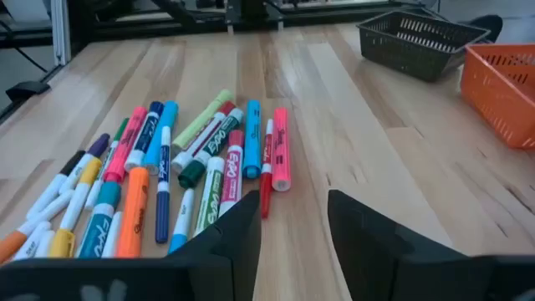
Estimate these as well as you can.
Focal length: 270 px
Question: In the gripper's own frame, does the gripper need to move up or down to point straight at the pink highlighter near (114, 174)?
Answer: down

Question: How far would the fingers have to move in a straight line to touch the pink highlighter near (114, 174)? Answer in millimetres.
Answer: approximately 227 millimetres

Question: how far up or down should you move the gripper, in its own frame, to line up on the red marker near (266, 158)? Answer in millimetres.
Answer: down 48 millimetres

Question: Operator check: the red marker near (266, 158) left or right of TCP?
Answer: left

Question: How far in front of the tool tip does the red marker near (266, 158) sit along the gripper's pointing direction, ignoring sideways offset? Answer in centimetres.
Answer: approximately 16.1 centimetres

